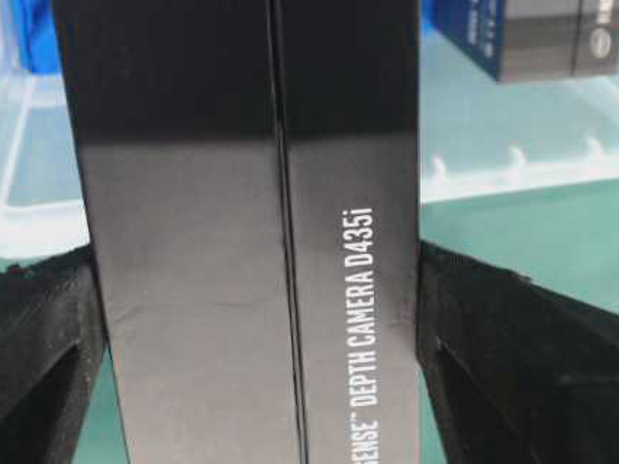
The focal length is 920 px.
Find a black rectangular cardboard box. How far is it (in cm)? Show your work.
Position in the image: (237, 21)
Edge pixels: (87, 213), (416, 213)
Apparent size = 416 - 87 = 329 px
Actual size ≈ 5.2 cm
Distance from the camera = focal length × actual size / apparent size = 920 × 5.2 / 329 = 14.5 cm
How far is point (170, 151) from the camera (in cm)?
14.1
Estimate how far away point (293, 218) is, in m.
0.15
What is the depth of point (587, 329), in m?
0.11
